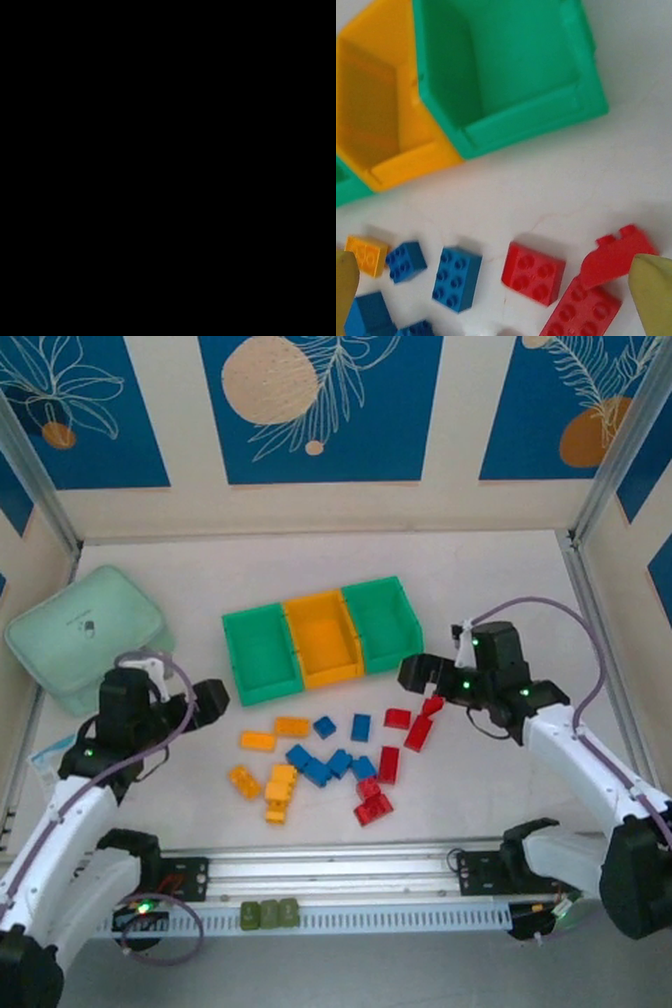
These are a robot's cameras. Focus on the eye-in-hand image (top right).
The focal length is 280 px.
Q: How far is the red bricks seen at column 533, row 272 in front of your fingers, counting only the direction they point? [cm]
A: 7.7
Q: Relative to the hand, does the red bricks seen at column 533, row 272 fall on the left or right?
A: right
